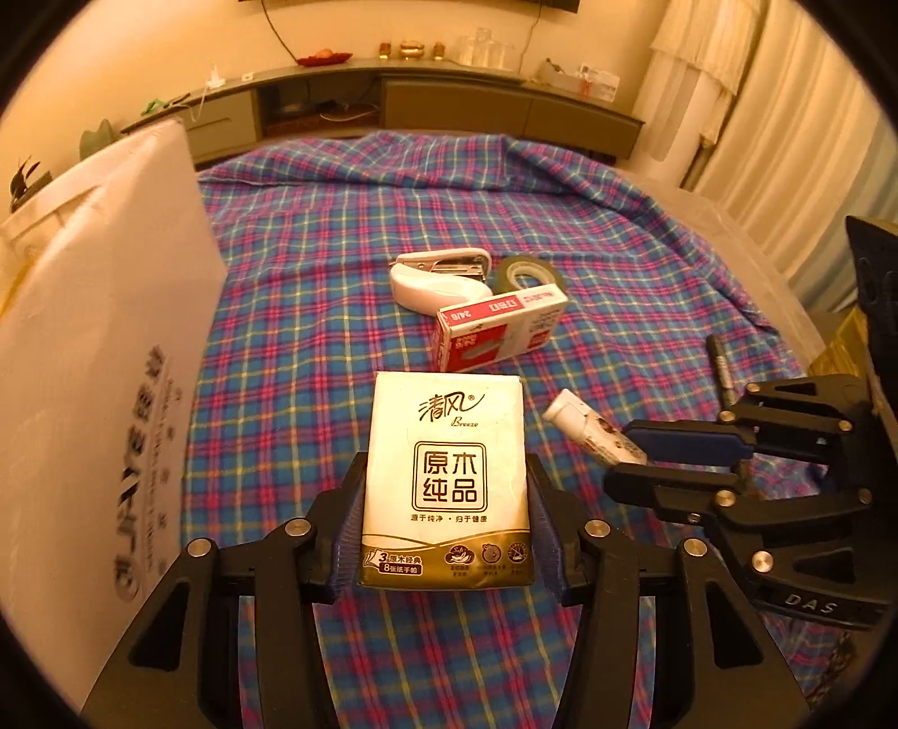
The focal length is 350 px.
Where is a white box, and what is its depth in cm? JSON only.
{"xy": [444, 522], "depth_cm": 9.6}
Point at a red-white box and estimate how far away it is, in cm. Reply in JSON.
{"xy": [475, 335], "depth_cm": 15.6}
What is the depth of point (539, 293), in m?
0.167
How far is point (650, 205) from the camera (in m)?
0.262
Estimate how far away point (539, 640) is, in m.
0.111
